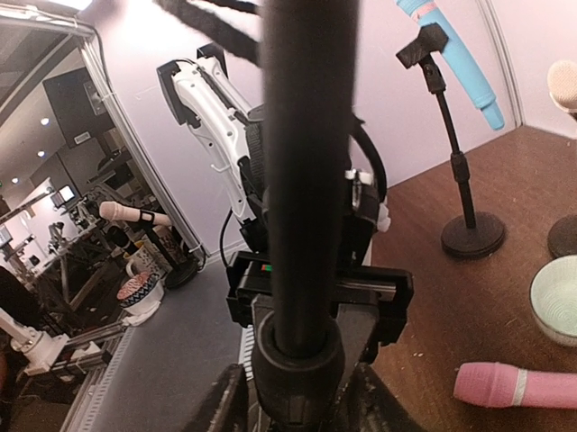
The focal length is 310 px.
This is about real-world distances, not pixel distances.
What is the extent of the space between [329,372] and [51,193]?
170.80 inches

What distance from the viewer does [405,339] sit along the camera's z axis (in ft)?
1.13

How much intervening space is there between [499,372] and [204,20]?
1.062 ft

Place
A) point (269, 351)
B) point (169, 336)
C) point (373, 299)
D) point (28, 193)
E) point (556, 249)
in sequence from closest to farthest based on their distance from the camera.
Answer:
point (269, 351) → point (373, 299) → point (556, 249) → point (169, 336) → point (28, 193)

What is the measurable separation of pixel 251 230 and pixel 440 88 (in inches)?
14.92

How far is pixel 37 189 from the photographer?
2873 mm

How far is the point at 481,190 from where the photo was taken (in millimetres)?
530

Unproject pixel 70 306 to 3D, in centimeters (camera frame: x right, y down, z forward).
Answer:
(-258.7, 108.0, 279.5)

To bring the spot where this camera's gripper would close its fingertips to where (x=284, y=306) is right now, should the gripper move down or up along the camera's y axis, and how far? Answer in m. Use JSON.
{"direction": "up", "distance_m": 0.038}

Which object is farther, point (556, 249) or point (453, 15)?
point (453, 15)

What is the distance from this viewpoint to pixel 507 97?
0.70 m

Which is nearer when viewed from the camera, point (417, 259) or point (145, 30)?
point (417, 259)

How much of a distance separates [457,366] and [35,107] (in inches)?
173.16

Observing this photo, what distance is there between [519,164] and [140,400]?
0.89m

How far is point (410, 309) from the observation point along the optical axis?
0.39 meters

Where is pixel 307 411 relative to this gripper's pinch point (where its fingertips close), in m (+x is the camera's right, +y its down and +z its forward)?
(0.002, -0.001, -0.021)

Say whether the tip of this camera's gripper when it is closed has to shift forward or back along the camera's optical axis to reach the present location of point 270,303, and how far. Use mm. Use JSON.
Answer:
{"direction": "forward", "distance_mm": 46}

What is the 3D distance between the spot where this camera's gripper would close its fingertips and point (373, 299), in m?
0.06

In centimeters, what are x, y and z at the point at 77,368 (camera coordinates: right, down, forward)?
(-54.7, 39.3, 57.1)

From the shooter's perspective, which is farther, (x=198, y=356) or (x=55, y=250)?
(x=55, y=250)

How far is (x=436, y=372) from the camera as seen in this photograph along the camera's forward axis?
284mm

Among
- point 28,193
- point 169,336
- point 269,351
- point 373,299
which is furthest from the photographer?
point 28,193

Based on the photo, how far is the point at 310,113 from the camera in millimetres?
32

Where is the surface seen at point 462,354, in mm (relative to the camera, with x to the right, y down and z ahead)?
(192, 160, 286)

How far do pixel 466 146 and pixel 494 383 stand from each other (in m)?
0.72

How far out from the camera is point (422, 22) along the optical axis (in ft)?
0.94

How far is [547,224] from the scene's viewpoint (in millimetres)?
365
